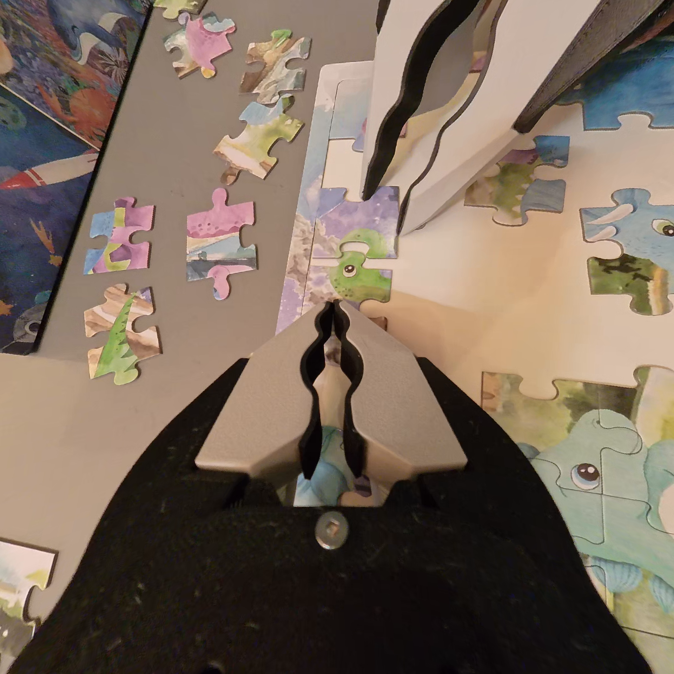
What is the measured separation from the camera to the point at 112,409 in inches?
6.42

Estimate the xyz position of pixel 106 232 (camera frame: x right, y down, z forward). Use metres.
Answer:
(-0.155, -0.070, 0.190)

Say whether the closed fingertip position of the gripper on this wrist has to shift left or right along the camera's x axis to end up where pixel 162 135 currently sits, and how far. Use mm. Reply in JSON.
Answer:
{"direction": "left", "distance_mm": 125}

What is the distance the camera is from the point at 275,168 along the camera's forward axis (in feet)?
0.596

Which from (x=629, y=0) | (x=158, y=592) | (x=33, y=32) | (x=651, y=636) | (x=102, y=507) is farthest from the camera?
(x=33, y=32)

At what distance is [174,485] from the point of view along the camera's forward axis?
0.060m

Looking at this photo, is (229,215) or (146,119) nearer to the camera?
(229,215)

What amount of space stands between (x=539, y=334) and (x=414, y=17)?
0.456 ft

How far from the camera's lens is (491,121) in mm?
102

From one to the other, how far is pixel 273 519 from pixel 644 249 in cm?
19.4

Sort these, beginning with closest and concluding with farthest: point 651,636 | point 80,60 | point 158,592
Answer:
point 158,592 < point 651,636 < point 80,60

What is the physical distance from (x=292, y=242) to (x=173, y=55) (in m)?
0.196

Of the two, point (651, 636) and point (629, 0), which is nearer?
point (629, 0)

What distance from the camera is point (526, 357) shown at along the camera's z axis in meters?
0.133

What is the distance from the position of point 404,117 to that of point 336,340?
11.0cm

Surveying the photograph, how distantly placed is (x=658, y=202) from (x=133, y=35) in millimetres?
366

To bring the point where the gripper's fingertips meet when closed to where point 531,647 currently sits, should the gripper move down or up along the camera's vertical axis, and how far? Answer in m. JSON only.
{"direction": "down", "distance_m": 0.057}

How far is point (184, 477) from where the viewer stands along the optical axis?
6.2 cm

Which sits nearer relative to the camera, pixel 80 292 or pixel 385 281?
pixel 385 281

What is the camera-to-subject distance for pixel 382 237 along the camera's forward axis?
159 mm

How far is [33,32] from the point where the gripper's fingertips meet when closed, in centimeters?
25.4

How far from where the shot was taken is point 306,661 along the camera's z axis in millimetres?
37

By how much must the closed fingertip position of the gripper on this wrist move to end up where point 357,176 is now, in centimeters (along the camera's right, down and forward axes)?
(1.2, -8.2, 1.7)

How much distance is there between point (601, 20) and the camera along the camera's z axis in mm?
77

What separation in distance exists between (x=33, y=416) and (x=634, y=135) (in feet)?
1.215

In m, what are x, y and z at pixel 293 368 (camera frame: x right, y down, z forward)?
(-0.014, 0.010, 0.092)

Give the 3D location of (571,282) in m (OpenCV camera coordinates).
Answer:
(0.114, -0.026, 0.137)
